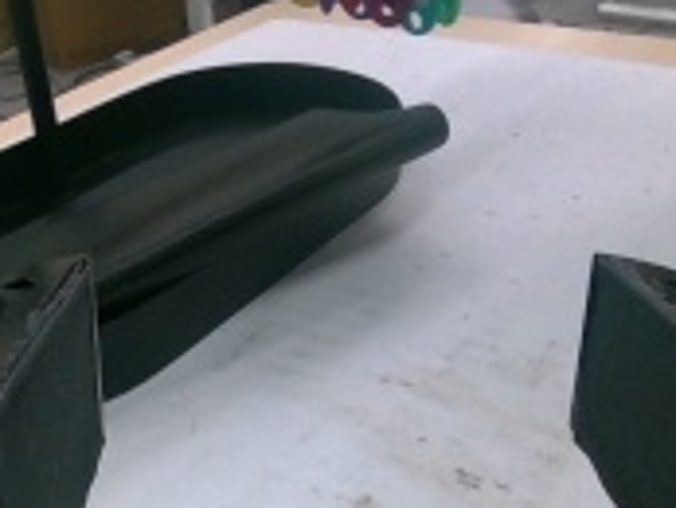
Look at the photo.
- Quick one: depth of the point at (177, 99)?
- about 477 millimeters
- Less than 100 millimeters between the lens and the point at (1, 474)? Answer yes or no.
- yes
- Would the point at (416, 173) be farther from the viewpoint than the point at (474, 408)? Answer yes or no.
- yes
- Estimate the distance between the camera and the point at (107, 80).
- about 615 millimeters
